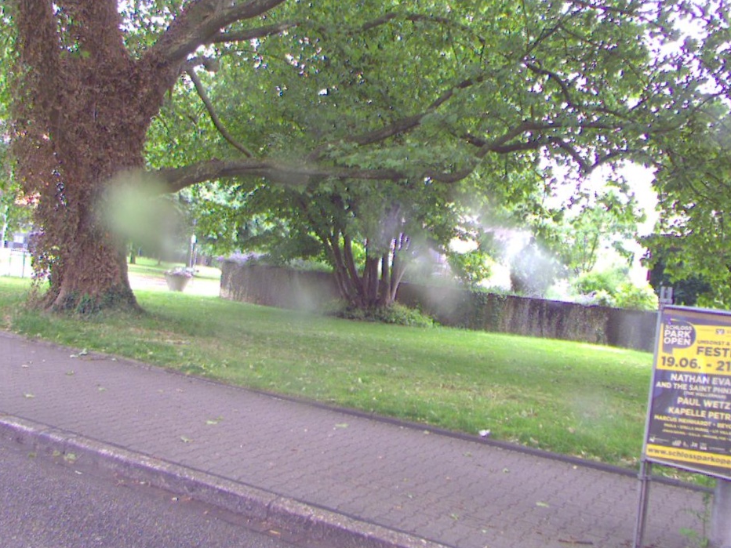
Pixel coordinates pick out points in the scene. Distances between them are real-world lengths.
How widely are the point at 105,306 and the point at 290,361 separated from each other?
13.1 ft

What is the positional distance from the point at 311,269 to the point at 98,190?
16.6m

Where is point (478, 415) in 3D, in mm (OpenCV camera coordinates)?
(1188, 1447, 8191)

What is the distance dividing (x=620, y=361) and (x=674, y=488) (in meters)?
12.6

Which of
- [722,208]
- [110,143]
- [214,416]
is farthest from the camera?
[722,208]

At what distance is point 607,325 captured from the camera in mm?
25194

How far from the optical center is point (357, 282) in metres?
26.8

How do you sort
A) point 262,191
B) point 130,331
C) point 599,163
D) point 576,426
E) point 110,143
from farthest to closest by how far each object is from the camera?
1. point 262,191
2. point 599,163
3. point 110,143
4. point 130,331
5. point 576,426

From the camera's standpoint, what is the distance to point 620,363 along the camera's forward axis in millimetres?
18186

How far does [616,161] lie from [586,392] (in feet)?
20.0

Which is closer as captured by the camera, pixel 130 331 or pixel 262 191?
pixel 130 331

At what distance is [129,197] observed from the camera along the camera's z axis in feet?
44.3

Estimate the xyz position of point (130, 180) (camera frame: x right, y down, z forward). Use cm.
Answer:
(-415, -158, 1355)

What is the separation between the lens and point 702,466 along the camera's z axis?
457 cm

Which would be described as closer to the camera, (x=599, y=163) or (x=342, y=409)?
(x=342, y=409)

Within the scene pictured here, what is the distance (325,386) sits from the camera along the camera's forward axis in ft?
30.1

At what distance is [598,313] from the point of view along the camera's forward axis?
25305 millimetres

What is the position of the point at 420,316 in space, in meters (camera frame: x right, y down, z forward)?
(1.89, 1.42, 26.94)

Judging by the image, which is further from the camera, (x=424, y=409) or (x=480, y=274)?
(x=480, y=274)

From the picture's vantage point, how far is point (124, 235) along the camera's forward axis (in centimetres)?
1363

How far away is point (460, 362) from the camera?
573 inches

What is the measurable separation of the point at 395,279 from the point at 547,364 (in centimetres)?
1075

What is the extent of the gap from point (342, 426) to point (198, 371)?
104 inches
